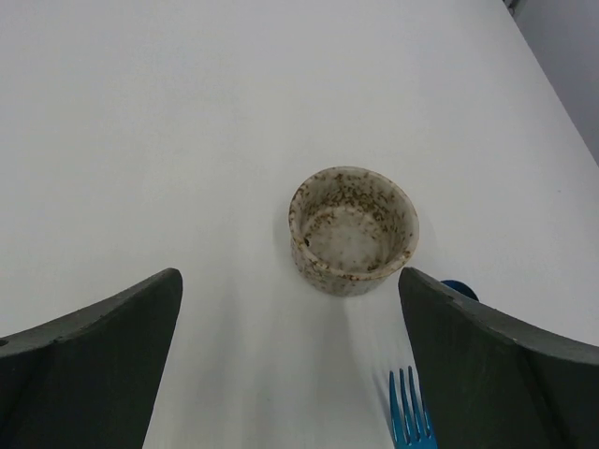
[request] Reading the photo row by row from the bottom, which of the speckled cup at 352,219 or the shiny blue metal fork at 413,430 would you reach first?
[reply] the shiny blue metal fork
[request] If you convert top-origin pixel y to y-up coordinates using y' = height - y, which has the smaller y', the speckled cup at 352,219 or the shiny blue metal fork at 413,430?
[reply] the shiny blue metal fork
